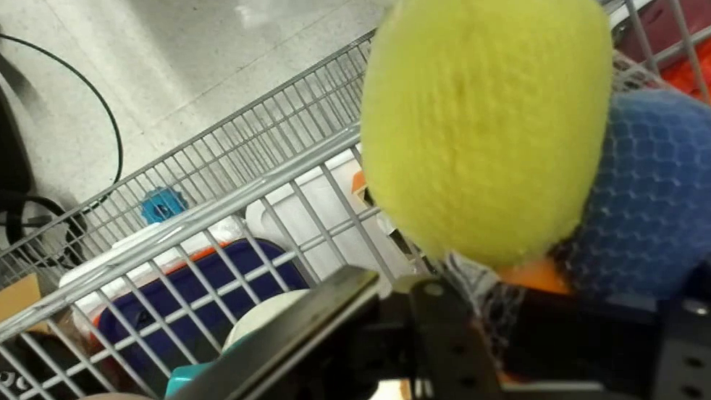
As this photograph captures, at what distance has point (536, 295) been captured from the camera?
122 mm

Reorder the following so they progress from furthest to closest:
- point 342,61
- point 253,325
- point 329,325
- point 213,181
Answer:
point 213,181 > point 342,61 > point 253,325 > point 329,325

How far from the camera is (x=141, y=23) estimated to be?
974 millimetres

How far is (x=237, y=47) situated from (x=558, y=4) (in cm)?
92.6

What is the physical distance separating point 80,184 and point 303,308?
1110mm

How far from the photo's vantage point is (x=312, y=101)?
90.5 centimetres

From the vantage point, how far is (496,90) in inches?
4.97

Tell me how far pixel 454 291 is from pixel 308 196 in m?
0.636

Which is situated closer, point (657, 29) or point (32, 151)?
point (657, 29)

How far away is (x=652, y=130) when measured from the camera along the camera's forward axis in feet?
0.465

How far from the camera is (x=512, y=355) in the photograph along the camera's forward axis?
4.94 inches

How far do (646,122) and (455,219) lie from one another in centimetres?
6.0

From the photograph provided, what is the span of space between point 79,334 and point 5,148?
1.367 ft

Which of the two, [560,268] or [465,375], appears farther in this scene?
[560,268]

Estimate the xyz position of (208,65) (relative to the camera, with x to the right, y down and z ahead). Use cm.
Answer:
(-27.1, -24.9, 99.9)

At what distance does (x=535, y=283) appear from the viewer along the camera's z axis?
0.144m

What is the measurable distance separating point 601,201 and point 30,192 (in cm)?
118.3

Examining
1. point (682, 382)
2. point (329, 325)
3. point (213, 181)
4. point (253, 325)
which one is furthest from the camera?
point (213, 181)

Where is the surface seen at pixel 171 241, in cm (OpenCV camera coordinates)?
(-11.2, 2.5, 32.5)

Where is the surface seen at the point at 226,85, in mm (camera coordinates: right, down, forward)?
(-242, -215, 1010)

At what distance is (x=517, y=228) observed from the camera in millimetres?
131

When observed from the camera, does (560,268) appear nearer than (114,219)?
Yes

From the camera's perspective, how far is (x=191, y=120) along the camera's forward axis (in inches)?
40.78
